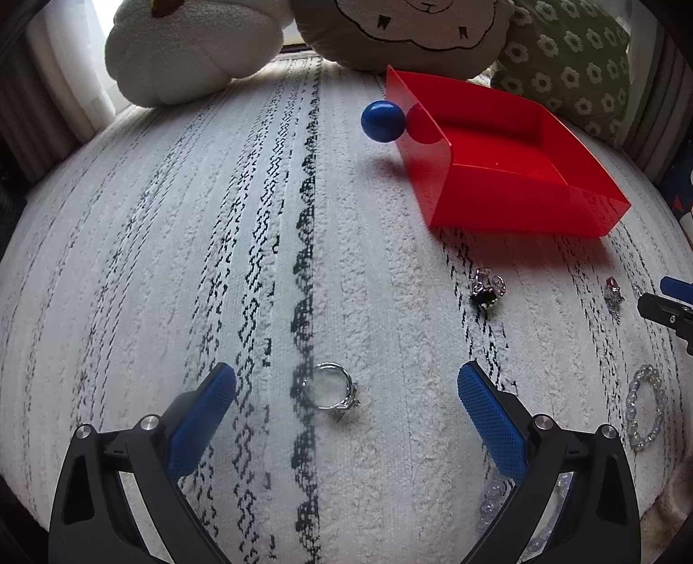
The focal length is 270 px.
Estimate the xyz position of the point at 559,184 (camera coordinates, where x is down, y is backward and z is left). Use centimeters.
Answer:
(-6.2, -12.6, -13.4)

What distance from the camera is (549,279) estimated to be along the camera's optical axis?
153 mm

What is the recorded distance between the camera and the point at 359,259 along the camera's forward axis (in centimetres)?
15.9

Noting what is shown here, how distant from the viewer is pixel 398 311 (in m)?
0.14

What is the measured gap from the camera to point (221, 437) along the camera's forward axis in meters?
0.11

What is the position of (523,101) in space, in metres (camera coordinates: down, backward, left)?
(-0.215, -0.222, -0.211)

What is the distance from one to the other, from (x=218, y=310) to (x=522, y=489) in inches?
6.10

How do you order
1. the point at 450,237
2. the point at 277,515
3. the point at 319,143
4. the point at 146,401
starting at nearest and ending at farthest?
1. the point at 277,515
2. the point at 146,401
3. the point at 450,237
4. the point at 319,143

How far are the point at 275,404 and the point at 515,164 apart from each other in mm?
291

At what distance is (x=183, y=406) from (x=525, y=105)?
0.40 m

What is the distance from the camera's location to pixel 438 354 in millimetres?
130

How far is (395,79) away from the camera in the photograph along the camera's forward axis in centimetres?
18.6

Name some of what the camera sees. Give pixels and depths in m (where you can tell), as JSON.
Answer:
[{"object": "red tray", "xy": [514, 205], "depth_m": 0.146}, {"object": "white rug", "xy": [166, 259], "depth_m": 0.159}, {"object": "silver ring", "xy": [331, 391]}]

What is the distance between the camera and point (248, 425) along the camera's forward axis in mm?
111

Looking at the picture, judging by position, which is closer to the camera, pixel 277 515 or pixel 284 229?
pixel 277 515

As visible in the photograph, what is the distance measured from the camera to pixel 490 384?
0.288 feet

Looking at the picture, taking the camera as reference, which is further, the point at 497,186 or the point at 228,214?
the point at 228,214

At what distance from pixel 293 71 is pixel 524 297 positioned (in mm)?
479
